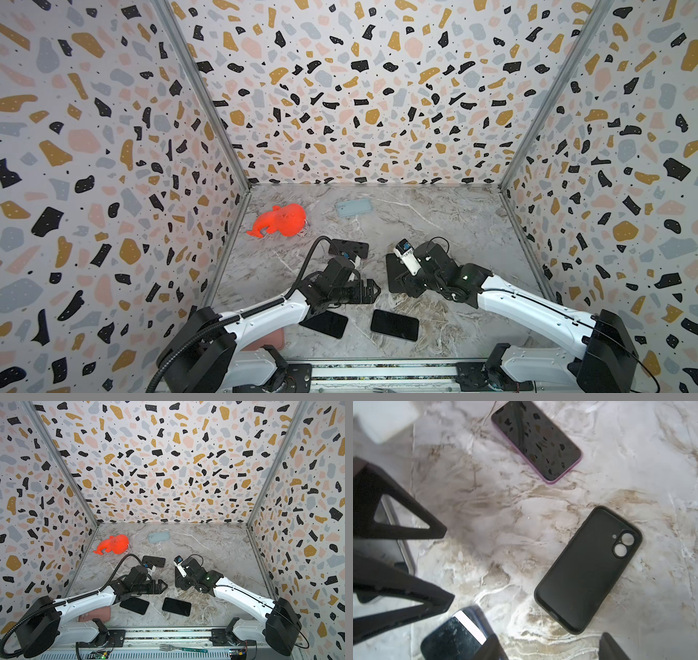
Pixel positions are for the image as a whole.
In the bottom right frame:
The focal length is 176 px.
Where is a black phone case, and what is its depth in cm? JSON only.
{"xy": [587, 568], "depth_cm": 23.0}
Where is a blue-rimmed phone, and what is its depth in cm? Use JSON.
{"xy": [454, 642], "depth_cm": 20.7}
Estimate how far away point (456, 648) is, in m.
0.21
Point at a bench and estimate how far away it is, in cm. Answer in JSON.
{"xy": [695, 523], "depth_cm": 24.2}
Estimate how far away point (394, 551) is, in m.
0.24
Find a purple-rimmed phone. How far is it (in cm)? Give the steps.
Pixel: (535, 438)
Opposite edges: (519, 453), (553, 422)
Apparent size = sqrt((553 - 519)^2 + (453 - 422)^2) = 46 px
Actual size: about 7.2 cm
Distance from the camera = focal length * actual size / apparent size = 176 * 7.2 / 46 = 27.5 cm
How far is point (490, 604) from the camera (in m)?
0.22
